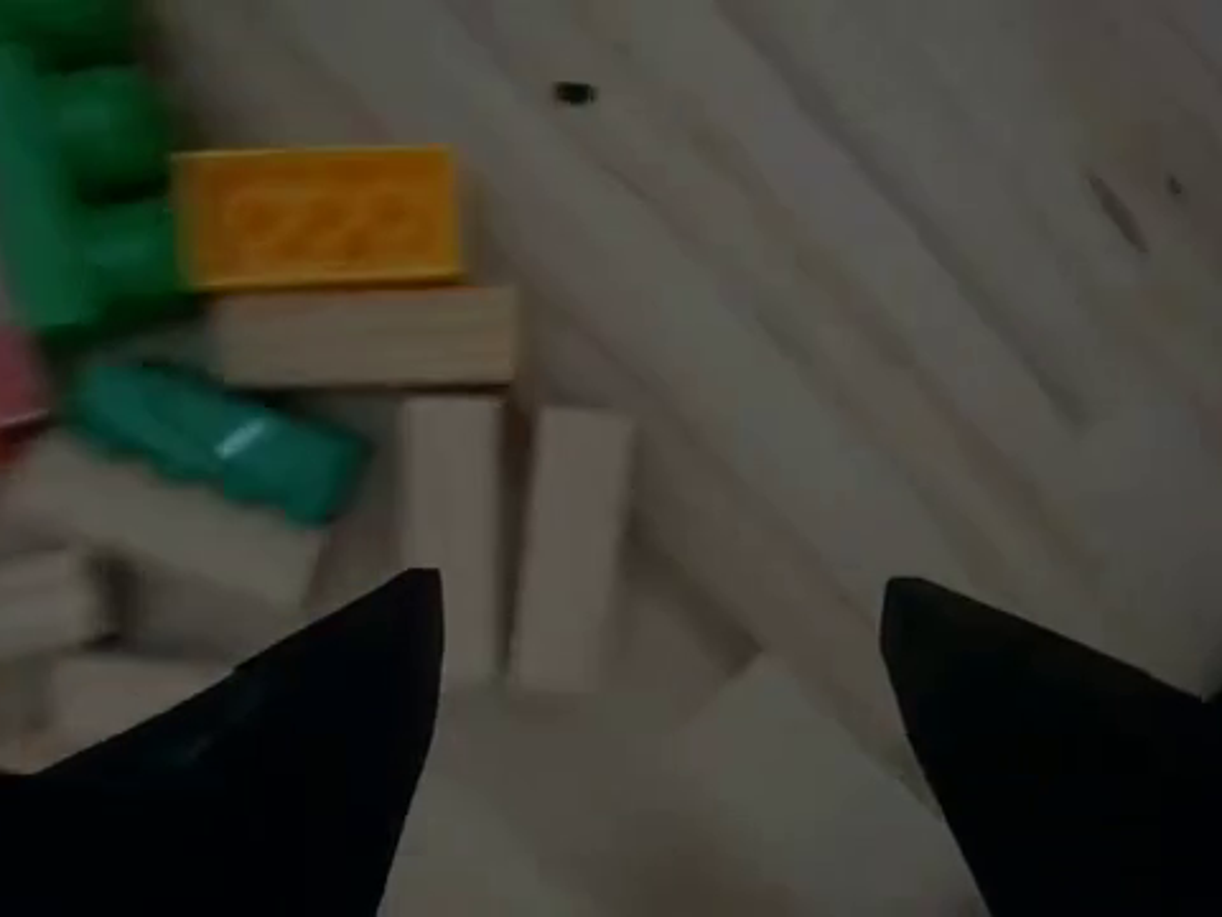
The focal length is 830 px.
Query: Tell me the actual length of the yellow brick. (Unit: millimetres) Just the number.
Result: 65
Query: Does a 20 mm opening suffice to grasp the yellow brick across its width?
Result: No
